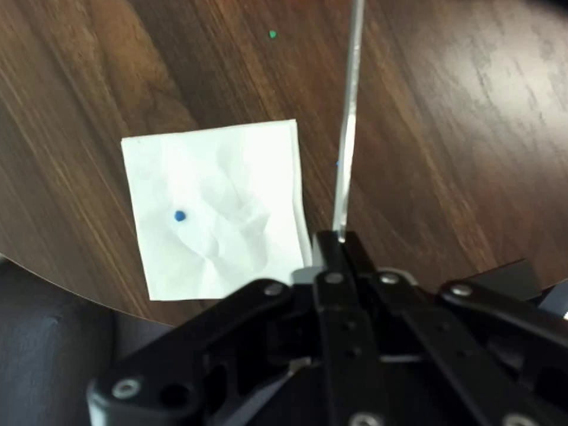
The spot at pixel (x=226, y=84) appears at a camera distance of 11.0 inches.
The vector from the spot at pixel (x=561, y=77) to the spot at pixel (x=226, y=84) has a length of 7.7 inches.
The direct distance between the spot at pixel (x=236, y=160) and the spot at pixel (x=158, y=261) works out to 3.7 inches.
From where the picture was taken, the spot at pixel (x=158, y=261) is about 12.2 inches away.
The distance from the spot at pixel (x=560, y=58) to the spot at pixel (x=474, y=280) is 5.5 inches.
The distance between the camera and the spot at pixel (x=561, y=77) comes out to 10.2 inches.
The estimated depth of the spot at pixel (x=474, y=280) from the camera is 11.4 inches.
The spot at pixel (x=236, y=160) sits 11.3 inches from the camera.
